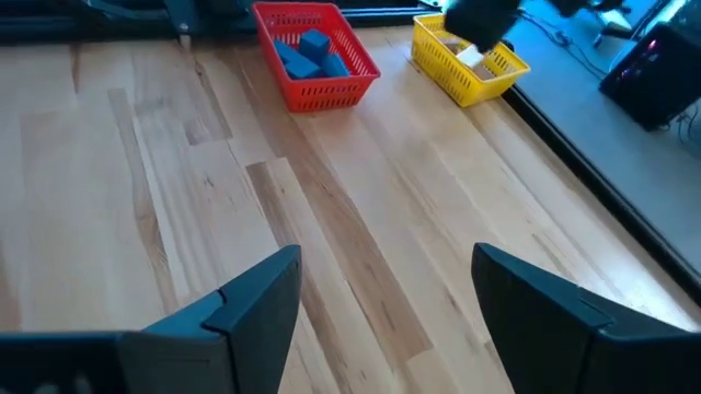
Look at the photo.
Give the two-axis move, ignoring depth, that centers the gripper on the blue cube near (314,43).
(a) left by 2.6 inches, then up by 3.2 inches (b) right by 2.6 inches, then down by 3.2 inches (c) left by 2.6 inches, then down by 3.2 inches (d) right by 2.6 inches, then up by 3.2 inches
(a)
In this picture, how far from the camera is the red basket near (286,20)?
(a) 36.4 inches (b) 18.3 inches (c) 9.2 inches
(b)
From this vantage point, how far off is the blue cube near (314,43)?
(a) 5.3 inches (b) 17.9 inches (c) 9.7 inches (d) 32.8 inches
(b)
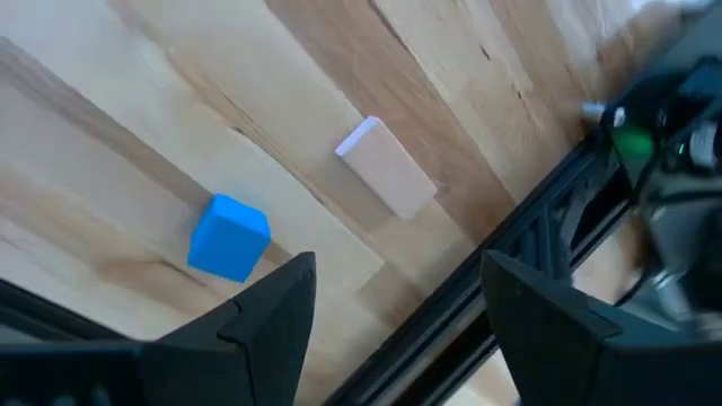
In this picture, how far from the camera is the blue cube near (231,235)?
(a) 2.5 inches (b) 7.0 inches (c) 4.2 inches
(b)
